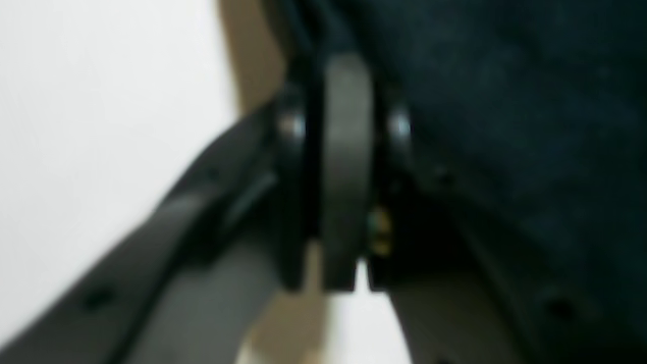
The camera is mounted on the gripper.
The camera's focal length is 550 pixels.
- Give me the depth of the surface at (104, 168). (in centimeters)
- 11.5 centimetres
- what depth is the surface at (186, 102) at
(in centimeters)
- 11.5 centimetres
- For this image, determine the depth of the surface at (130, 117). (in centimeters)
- 11.4 centimetres
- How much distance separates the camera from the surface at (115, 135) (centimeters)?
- 11.5 centimetres
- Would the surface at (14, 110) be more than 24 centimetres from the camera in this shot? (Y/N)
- N
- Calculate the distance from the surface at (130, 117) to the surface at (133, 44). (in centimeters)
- 1.5 centimetres
